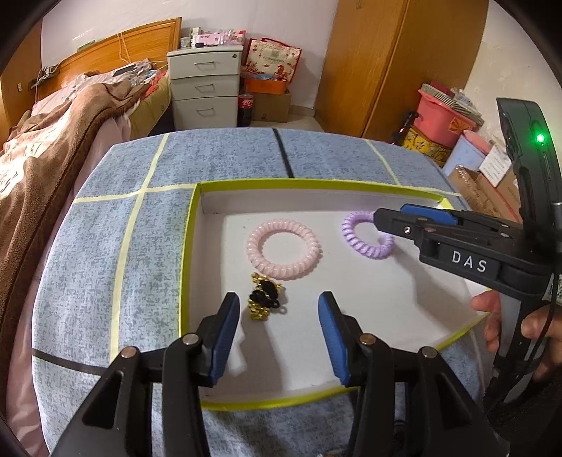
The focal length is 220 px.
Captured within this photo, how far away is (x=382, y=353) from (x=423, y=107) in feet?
3.70

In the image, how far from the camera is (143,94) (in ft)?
2.23

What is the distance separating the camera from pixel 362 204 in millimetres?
197

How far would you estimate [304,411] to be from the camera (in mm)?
100

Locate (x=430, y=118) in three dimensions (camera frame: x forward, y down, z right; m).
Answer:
(0.684, -0.567, 0.699)

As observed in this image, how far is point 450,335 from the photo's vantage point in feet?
0.44

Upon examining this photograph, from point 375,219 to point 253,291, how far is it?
0.11m

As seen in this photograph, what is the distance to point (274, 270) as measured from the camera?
148mm

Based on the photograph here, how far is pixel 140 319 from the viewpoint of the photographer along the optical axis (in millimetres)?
116

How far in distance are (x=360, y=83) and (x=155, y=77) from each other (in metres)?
1.11

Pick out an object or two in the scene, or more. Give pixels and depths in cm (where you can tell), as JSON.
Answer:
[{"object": "black-and-gold ornament", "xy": [264, 302], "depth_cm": 12.7}, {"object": "purple coil hair tie", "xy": [365, 240]}, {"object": "lime-edged white tray", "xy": [189, 246], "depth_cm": 12.7}, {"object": "pink coil hair tie", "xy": [283, 248]}, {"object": "brown blanket", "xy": [45, 154]}, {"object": "wooden wardrobe", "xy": [397, 63]}]

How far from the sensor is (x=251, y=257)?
0.504ft

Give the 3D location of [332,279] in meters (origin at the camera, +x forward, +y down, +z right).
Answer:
(0.156, 0.028, 0.041)

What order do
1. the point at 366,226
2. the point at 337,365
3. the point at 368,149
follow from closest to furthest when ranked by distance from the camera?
1. the point at 337,365
2. the point at 366,226
3. the point at 368,149

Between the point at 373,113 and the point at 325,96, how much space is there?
60.9cm

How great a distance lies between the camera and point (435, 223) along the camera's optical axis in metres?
0.11

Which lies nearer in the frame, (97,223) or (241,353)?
(241,353)

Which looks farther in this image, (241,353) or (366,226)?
(366,226)
